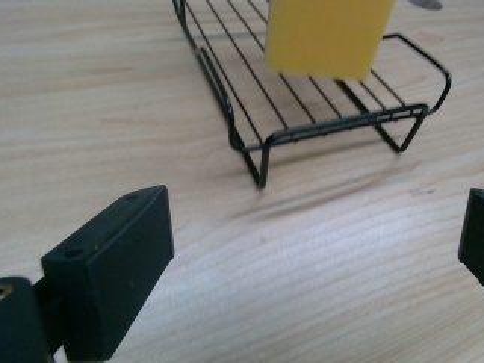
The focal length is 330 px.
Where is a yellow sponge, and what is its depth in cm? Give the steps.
Position in the image: (324, 32)
Opposite edges: (266, 40), (380, 40)
Size in pixels = 380 - 266 = 114 px
Actual size: about 6.8 cm
Distance = focal length * actual size / size in pixels = 330 * 6.8 / 114 = 19.7 cm
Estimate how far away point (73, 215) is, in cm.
17.0
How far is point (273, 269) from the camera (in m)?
0.168
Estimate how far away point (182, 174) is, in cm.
19.6
